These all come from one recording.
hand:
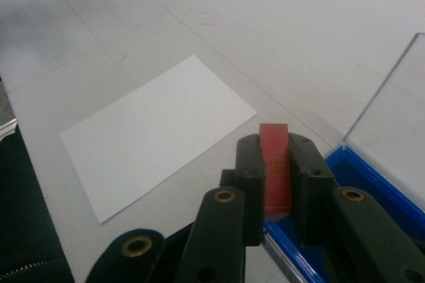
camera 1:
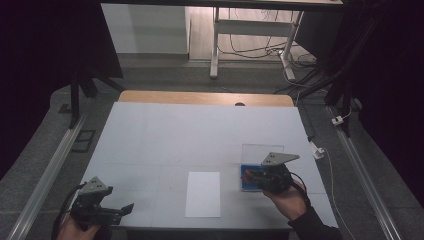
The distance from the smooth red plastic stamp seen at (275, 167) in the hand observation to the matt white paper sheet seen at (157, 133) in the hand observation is 0.16 metres.
